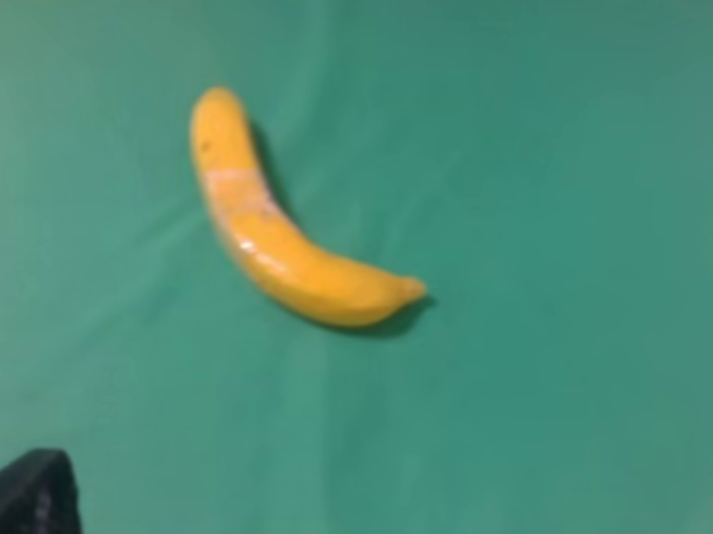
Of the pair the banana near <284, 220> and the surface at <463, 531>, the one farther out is the banana near <284, 220>.
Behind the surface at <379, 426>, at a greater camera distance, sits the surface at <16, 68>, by 138mm.
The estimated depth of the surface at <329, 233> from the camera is 498mm.
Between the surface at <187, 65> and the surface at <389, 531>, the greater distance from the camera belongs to the surface at <187, 65>.
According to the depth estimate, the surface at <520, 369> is 451mm from the camera.
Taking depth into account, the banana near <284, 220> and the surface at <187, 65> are 167mm apart.
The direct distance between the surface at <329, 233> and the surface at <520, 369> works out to 132mm.
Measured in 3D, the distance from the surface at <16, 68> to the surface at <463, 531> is 398mm.
